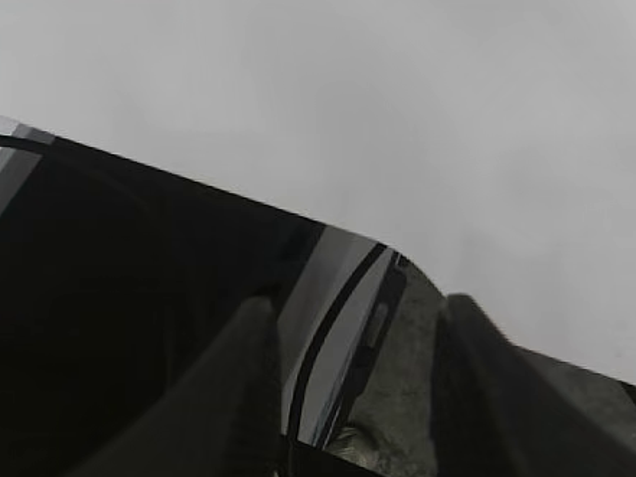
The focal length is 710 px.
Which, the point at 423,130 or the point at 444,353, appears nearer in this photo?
the point at 444,353

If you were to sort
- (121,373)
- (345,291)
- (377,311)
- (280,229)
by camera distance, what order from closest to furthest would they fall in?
(345,291) < (121,373) < (280,229) < (377,311)

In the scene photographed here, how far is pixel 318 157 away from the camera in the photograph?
0.27 metres

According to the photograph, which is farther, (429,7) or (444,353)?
(429,7)

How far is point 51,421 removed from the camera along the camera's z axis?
43.2 centimetres

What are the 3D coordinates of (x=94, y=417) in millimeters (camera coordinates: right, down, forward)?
(-134, 106, 450)

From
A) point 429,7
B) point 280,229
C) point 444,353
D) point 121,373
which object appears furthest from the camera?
point 280,229

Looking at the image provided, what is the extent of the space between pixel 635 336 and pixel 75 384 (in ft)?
1.14

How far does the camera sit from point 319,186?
0.27 meters

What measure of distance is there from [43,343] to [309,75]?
340mm

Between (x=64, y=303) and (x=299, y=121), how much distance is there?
328 millimetres

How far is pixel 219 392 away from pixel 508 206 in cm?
19.6

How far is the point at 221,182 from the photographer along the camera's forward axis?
0.28 m

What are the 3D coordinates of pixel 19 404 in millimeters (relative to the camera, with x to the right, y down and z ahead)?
(-173, 95, 438)

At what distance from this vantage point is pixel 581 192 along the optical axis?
0.26 meters

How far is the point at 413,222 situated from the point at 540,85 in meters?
0.07

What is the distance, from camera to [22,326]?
520 mm

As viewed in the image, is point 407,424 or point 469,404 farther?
point 407,424

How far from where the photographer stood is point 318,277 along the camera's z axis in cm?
68.5

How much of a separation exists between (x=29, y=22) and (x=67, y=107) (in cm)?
3.4

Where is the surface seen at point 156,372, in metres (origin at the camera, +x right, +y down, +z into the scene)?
(-0.108, 0.089, 0.495)

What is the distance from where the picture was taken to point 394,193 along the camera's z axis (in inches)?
10.62

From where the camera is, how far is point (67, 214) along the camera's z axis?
55.9 centimetres
